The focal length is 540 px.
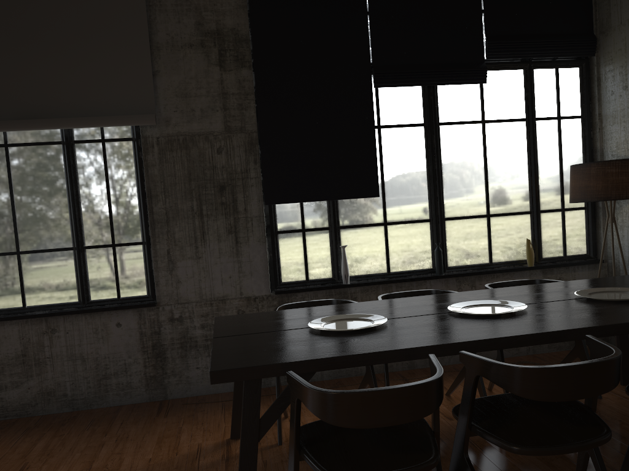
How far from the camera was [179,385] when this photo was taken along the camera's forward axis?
5511 mm

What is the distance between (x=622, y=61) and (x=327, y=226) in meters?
3.55

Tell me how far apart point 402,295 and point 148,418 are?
102 inches

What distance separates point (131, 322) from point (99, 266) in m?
0.64

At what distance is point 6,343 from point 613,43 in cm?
693

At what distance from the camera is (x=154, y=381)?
547 cm

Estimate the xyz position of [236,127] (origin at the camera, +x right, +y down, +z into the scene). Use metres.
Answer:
(-0.79, -1.26, 5.46)

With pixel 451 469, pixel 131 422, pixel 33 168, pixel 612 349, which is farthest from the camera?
pixel 33 168

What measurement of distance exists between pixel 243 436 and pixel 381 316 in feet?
4.29

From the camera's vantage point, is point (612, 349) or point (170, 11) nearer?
point (612, 349)

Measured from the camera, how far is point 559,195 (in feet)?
20.3

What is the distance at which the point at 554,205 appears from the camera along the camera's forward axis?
6187 millimetres

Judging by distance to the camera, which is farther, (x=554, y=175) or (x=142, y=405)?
(x=554, y=175)

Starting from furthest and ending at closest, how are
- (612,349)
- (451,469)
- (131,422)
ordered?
1. (131,422)
2. (451,469)
3. (612,349)

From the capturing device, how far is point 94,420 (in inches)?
199

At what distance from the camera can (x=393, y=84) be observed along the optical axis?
570 cm

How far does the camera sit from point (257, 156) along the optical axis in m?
5.51

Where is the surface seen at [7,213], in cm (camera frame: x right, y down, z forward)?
(-296, -39, 525)

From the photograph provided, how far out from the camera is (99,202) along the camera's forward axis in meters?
5.39

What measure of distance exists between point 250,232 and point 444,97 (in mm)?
2553

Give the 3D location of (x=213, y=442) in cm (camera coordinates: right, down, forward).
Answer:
(-81, 151, 434)

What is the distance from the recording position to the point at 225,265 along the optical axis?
18.1ft
